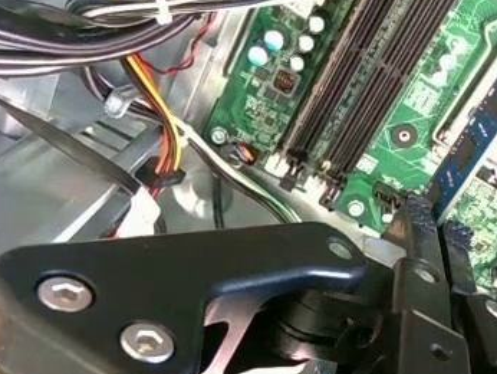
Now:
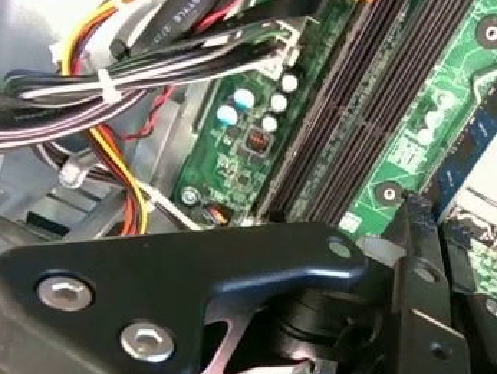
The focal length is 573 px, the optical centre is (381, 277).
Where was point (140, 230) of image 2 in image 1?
[174, 167]
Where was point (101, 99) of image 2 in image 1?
[154, 22]
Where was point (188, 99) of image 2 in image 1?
[220, 44]
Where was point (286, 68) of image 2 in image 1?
[314, 9]
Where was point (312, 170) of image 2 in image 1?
[333, 112]
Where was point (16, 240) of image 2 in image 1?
[72, 152]
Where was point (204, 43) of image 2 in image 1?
out of view
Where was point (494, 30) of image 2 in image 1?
out of view
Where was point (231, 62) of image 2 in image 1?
out of view
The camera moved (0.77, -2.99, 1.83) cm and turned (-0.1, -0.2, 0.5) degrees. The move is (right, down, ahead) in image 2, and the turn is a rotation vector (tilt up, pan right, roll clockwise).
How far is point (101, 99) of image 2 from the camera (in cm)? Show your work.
In image 1: (154, 22)
Lens distortion: small
With the camera's turn undone = (154, 22) rotated by (0.1, 0.2, -0.5) degrees = (154, 23)
Parallax in y = 23 - 99 = -76 px
Pixels from centre = 23 - 277 = -254 px
Depth = (focal length · move down - pixels from centre · move ahead) / parallax = (573 · (-2.99) - (-254) · 1.83) / (-76) = (-1713.27 - (-464.82)) / (-76) = -1248.45 / (-76) = 16.4 cm
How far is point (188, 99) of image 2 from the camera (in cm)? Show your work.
In image 1: (220, 44)
Lens distortion: small
With the camera's turn undone = (220, 44) rotated by (0.1, 0.2, -0.5) degrees = (220, 44)
Parallax in y = 44 - 99 = -55 px
Pixels from centre = 44 - 277 = -233 px
Depth = (focal length · move down - pixels from centre · move ahead) / parallax = (573 · (-2.99) - (-233) · 1.83) / (-55) = (-1713.27 - (-426.39)) / (-55) = -1286.88 / (-55) = 23.4 cm
